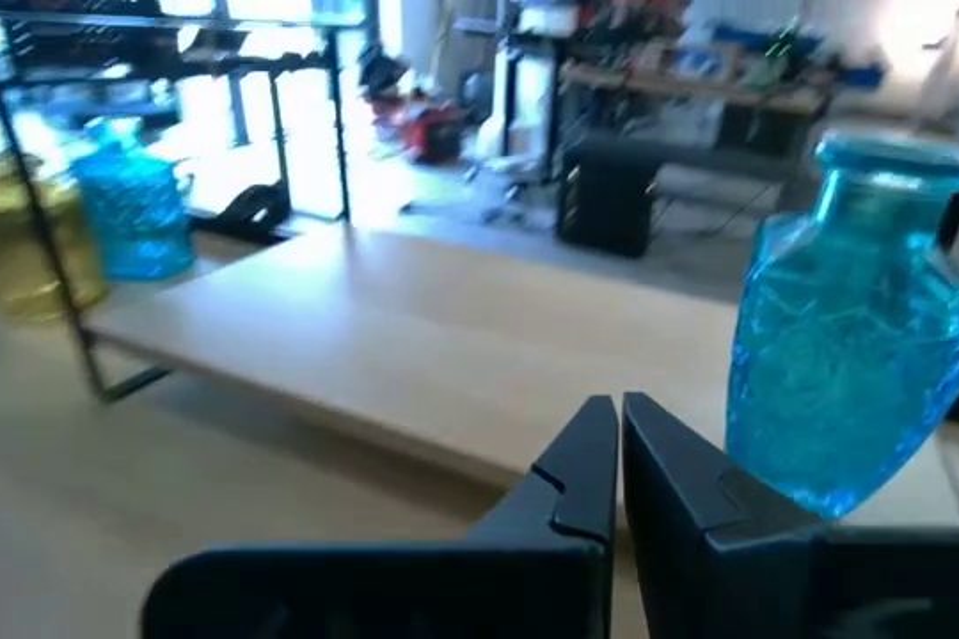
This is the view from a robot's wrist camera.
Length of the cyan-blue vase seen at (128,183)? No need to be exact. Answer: 0.13m
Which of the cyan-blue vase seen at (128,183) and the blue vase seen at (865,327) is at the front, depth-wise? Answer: The blue vase
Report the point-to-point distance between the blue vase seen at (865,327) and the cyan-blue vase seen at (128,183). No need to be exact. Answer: 0.49m
